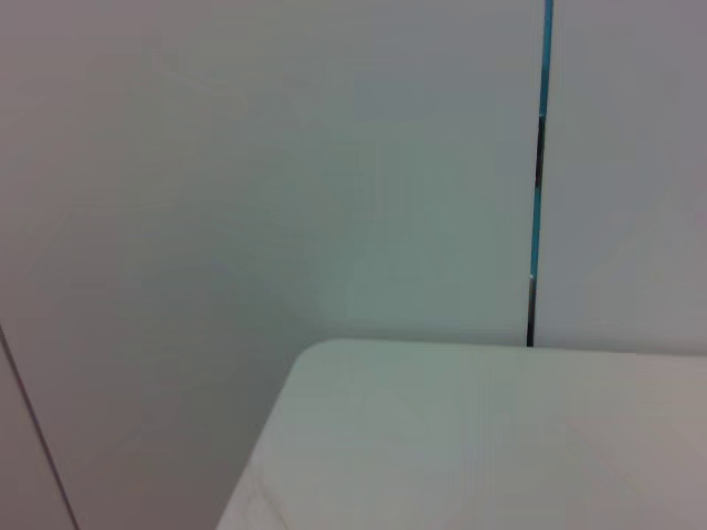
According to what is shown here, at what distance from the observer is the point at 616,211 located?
15.87 inches

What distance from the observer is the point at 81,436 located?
584 mm

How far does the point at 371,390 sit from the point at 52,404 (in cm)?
31.0

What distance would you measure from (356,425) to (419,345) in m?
0.087

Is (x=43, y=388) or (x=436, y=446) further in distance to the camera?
(x=43, y=388)

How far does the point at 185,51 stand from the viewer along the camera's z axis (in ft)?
1.335

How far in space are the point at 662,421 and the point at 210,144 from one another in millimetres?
313

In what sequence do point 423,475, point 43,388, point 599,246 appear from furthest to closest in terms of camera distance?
point 43,388 → point 599,246 → point 423,475

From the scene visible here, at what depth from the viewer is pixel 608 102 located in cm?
37.4

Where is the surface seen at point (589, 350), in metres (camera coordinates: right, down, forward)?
(0.162, 0.055, 0.451)

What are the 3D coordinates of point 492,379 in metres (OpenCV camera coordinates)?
(0.089, 0.068, 0.413)

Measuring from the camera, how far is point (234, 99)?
1.364 ft

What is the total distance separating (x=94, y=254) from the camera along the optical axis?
49.1cm

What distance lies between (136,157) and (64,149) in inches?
2.00

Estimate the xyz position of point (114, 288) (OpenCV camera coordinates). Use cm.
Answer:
(-17.2, 1.5, 50.2)

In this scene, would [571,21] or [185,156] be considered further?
[185,156]

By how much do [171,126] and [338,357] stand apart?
184 millimetres

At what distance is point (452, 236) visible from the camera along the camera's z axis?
431 mm

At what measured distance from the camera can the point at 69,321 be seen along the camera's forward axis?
525 millimetres

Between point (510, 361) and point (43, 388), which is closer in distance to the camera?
point (510, 361)

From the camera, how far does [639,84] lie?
367mm

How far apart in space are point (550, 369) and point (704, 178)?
0.461 ft

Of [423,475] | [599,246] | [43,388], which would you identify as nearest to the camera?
[423,475]
